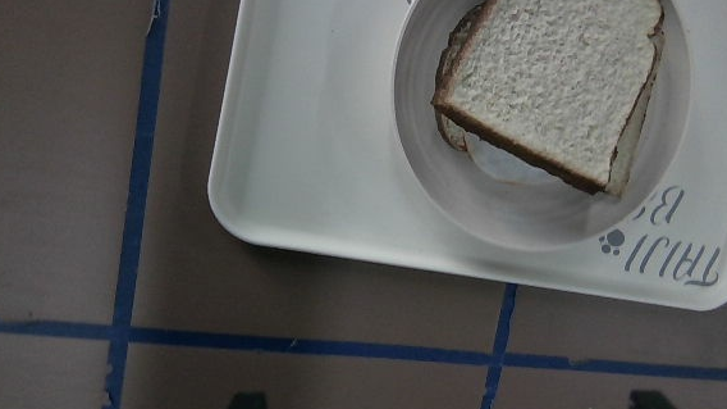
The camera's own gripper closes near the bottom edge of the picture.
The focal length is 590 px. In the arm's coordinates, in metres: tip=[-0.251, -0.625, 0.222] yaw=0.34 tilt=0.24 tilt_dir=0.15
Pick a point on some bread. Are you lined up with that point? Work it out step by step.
Bread: pixel (551, 73)
Going straight down, the gripper lands at: (333, 232)
Offset right in the picture ≈ 0.120 m
Offset up in the picture ≈ 0.097 m
Picture right, in the arm's axes = (cos(yaw), sin(yaw)) = (cos(0.34), sin(0.34)) = (0.943, 0.333)
Picture up, in the arm's axes = (-sin(yaw), cos(yaw)) = (-0.333, 0.943)
Move = offset right · picture right + offset up · picture up = 0.120 · (0.943, 0.333) + 0.097 · (-0.333, 0.943) = (0.081, 0.131) m
Target = tip + move = (-0.251, -0.625) + (0.081, 0.131) = (-0.170, -0.494) m
Length of the move = √(0.081² + 0.131²) = 0.154 m
Lined up (within 0.02 m)? 0.154 ≥ 0.02, so no
